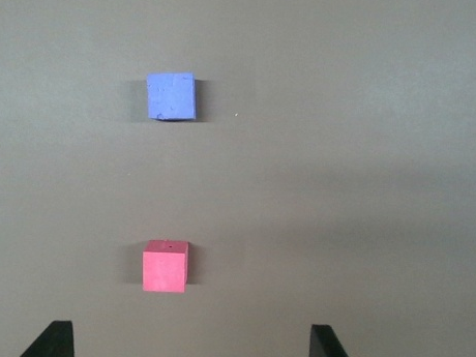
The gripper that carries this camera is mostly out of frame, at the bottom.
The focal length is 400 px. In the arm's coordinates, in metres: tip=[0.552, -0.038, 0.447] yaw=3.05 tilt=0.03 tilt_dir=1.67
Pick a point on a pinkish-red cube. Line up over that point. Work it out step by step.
Pinkish-red cube: pixel (165, 256)
Spot straight below the gripper: (209, 200)
Error right in the image: about -0.063 m
Error up in the image: about -0.071 m
Image right, in the arm's axes = (cos(yaw), sin(yaw)) = (cos(3.05), sin(3.05)) = (-0.996, 0.091)
Image up, in the arm's axes = (-sin(yaw), cos(yaw)) = (-0.091, -0.996)
Move = error right * image right + error up * image up = -0.063 * (-0.996, 0.091) + (-0.071) * (-0.091, -0.996) = (0.069, 0.065) m
New position = tip + move = (0.552, -0.038) + (0.069, 0.065) = (0.621, 0.027) m
Distance to move = sqrt(0.069^2 + 0.065^2) = 0.095 m
Lined up to begin with (within 0.02 m)? 0.095 >= 0.02, so no
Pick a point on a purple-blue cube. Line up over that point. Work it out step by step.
Purple-blue cube: pixel (171, 90)
Spot straight below the gripper: (209, 200)
Error right in the image: about -0.046 m
Error up in the image: about 0.156 m
Image right, in the arm's axes = (cos(yaw), sin(yaw)) = (cos(3.05), sin(3.05)) = (-0.996, 0.091)
Image up, in the arm's axes = (-sin(yaw), cos(yaw)) = (-0.091, -0.996)
Move = error right * image right + error up * image up = -0.046 * (-0.996, 0.091) + 0.156 * (-0.091, -0.996) = (0.032, -0.160) m
New position = tip + move = (0.552, -0.038) + (0.032, -0.160) = (0.584, -0.198) m
Distance to move = sqrt(0.032^2 + (-0.160)^2) = 0.163 m
Lined up to begin with (within 0.02 m)? 0.163 >= 0.02, so no
